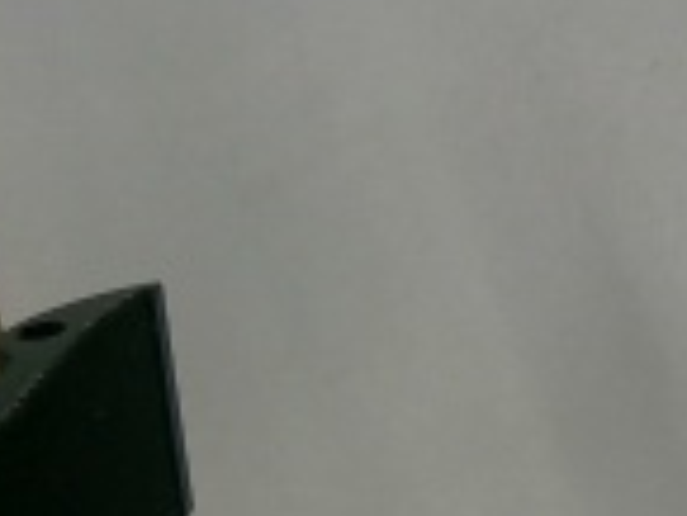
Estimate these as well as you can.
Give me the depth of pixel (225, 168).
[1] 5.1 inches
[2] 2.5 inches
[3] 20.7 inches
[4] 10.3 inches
[4]
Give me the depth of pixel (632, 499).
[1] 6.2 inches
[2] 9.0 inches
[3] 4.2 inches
[2]
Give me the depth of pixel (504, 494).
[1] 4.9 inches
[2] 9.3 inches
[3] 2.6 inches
[2]
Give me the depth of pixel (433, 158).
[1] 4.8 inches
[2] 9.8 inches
[2]
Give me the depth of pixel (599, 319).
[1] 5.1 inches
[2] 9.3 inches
[2]
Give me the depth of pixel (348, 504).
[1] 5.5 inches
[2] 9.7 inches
[2]
